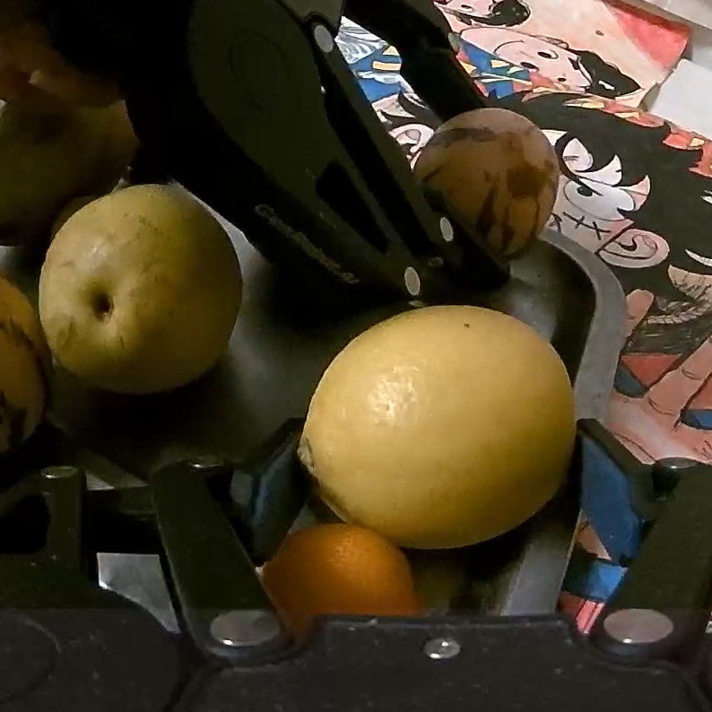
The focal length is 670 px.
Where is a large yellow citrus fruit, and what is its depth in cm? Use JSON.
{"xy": [437, 438], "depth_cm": 12.8}
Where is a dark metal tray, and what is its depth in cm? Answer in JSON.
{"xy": [567, 299], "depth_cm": 23.5}
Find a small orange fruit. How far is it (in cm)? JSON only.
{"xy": [323, 567], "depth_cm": 11.9}
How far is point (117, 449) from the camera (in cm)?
16.0
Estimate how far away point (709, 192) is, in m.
0.32
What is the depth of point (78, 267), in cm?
14.1
